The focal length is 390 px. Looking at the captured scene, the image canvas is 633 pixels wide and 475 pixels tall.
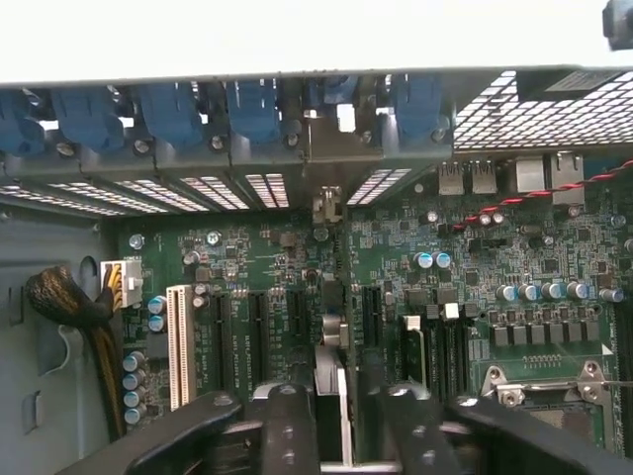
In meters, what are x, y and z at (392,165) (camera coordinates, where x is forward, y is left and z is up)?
(0.118, -0.023, 0.023)

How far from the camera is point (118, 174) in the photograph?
0.11 m

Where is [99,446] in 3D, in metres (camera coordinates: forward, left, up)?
(0.195, 0.110, -0.104)

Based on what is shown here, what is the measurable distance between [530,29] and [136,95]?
0.290ft

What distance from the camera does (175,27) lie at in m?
0.07

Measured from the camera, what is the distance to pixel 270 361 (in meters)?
0.21

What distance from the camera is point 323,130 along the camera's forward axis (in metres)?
0.11

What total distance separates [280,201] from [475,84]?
101mm

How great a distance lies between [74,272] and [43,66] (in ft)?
0.47

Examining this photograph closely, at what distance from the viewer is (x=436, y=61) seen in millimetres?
67

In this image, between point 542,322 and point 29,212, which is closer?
point 29,212

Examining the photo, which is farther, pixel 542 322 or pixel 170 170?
pixel 542 322

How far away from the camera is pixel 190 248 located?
213 mm

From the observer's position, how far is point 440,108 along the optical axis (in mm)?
106

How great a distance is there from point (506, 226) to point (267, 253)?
0.443 ft

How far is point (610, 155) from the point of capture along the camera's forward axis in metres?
0.20

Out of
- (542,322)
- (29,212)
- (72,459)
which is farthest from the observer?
(542,322)

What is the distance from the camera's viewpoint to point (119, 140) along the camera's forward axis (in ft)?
0.33

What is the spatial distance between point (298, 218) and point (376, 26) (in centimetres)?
15.2

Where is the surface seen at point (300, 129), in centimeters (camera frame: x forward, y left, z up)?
(10.7, 0.4, 3.1)

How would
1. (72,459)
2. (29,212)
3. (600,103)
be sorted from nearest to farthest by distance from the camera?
(600,103)
(29,212)
(72,459)

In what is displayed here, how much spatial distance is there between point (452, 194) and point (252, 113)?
13.9 centimetres
